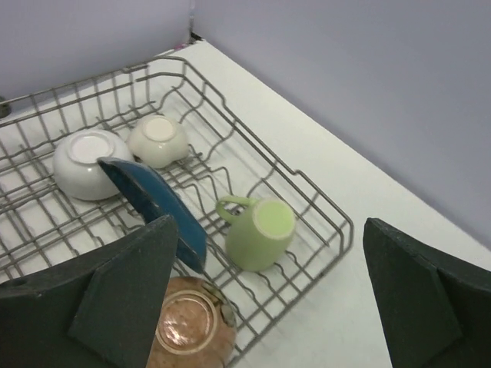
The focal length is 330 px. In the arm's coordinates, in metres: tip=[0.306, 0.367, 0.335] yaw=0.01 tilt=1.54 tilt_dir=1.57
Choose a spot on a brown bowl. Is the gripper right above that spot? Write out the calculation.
Brown bowl: at (196, 326)
Going straight down, the gripper lands at: (211, 349)
Offset right in the image ≈ -0.020 m
Offset up in the image ≈ 0.020 m
Image right, in the arm's axes = (cos(yaw), sin(yaw)) = (cos(0.01), sin(0.01)) = (1.000, 0.010)
Image up, in the arm's axes = (-sin(yaw), cos(yaw)) = (-0.010, 1.000)
Move = offset right × image right + offset up × image up = -0.020 × (1.000, 0.010) + 0.020 × (-0.010, 1.000) = (-0.020, 0.020) m
Goal = tip + move = (0.306, 0.367) + (-0.020, 0.020) = (0.286, 0.387) m
Distance to move = √((-0.020)² + 0.020²) = 0.028 m
Lined up (within 0.02 m)? 0.028 ≥ 0.02, so no
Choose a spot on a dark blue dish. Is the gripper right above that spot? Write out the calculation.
Dark blue dish: at (153, 199)
Going straight down, the gripper lands at: (211, 349)
Offset right in the image ≈ -0.082 m
Offset up in the image ≈ 0.117 m
Image right, in the arm's axes = (cos(yaw), sin(yaw)) = (cos(0.01), sin(0.01)) = (1.000, 0.010)
Image up, in the arm's axes = (-sin(yaw), cos(yaw)) = (-0.010, 1.000)
Move = offset right × image right + offset up × image up = -0.082 × (1.000, 0.010) + 0.117 × (-0.010, 1.000) = (-0.083, 0.116) m
Goal = tip + move = (0.306, 0.367) + (-0.083, 0.116) = (0.223, 0.483) m
Distance to move = √((-0.083)² + 0.116²) = 0.143 m
Lined up (within 0.02 m)? 0.143 ≥ 0.02, so no
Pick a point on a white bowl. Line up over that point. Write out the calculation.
White bowl: at (83, 180)
Going straight down, the gripper lands at: (211, 349)
Offset right in the image ≈ -0.195 m
Offset up in the image ≈ 0.200 m
Image right, in the arm's axes = (cos(yaw), sin(yaw)) = (cos(0.01), sin(0.01)) = (1.000, 0.010)
Image up, in the arm's axes = (-sin(yaw), cos(yaw)) = (-0.010, 1.000)
Move = offset right × image right + offset up × image up = -0.195 × (1.000, 0.010) + 0.200 × (-0.010, 1.000) = (-0.197, 0.198) m
Goal = tip + move = (0.306, 0.367) + (-0.197, 0.198) = (0.109, 0.565) m
Distance to move = √((-0.197)² + 0.198²) = 0.279 m
Lined up before moving (within 0.02 m)? 0.279 ≥ 0.02, so no
